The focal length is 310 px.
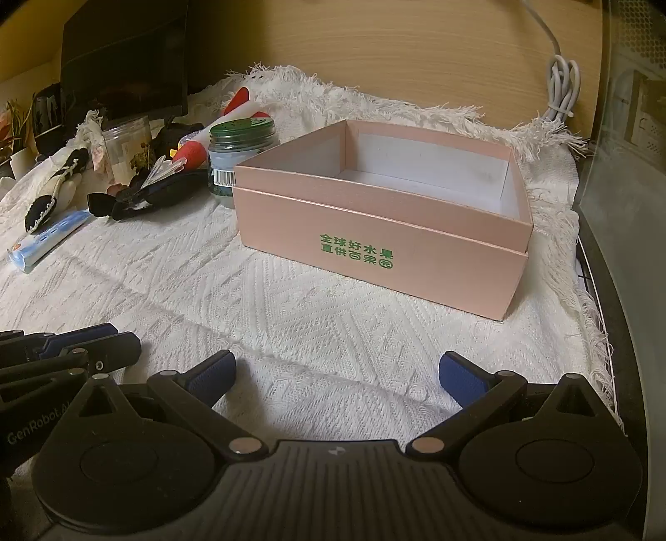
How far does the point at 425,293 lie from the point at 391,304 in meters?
0.021

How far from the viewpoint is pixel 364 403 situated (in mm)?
129

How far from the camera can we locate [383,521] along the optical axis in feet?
0.115

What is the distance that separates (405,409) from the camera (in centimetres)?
12.5

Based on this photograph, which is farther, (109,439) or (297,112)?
(297,112)

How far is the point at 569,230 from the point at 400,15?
33.2 cm

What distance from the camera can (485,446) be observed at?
0.050m

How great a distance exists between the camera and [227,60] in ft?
1.381

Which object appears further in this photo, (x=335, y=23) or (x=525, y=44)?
(x=335, y=23)

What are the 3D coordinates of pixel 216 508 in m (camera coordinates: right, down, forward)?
(-0.020, 0.037, 0.034)

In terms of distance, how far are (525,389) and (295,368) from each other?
104 millimetres

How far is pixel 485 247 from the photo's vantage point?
0.147 metres

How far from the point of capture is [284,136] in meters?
0.396

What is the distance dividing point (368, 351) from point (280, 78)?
1.309 feet

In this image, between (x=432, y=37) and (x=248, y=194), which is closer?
(x=248, y=194)

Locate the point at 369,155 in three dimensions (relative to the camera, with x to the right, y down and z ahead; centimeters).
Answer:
(2.9, -13.0, 33.9)

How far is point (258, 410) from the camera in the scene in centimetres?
12.4

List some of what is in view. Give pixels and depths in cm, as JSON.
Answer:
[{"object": "pink box", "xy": [375, 233], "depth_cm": 17.3}]
